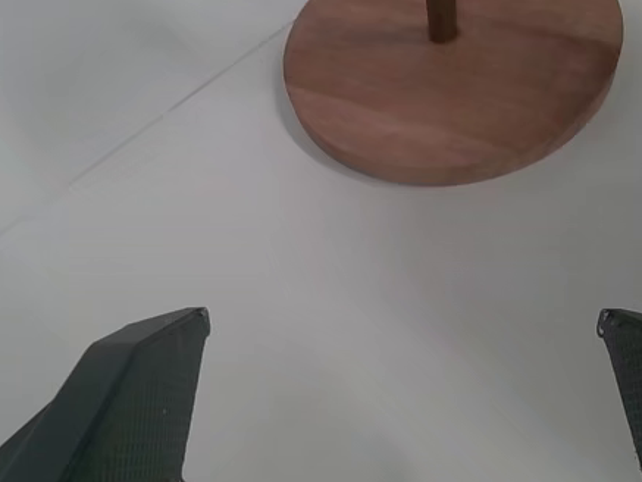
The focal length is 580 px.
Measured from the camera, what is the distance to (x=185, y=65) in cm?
31.1

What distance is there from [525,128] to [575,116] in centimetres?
1.9

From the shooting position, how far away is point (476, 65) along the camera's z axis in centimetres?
24.3

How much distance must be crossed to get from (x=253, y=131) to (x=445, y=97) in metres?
0.090

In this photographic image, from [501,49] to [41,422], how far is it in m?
0.232

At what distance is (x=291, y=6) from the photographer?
1.030 feet

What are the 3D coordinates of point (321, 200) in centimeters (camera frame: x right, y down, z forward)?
(0.0, -1.7, 24.4)

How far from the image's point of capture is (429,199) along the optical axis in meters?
0.230

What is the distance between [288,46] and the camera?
27.9cm

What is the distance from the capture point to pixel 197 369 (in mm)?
96

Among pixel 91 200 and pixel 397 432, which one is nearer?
pixel 397 432

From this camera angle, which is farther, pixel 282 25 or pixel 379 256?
pixel 282 25

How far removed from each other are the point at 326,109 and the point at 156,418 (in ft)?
0.641

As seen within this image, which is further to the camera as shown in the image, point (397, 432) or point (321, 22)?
point (321, 22)

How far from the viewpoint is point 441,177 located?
22.9 centimetres

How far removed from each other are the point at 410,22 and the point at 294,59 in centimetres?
5.5

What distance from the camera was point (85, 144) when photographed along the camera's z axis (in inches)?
11.79

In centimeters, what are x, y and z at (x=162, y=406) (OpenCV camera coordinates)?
(-2.2, 2.3, 7.9)

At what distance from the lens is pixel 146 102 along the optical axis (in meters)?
0.305

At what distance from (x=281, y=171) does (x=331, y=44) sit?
65mm

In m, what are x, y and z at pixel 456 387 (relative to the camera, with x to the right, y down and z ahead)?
(0.042, 0.046, 0.178)
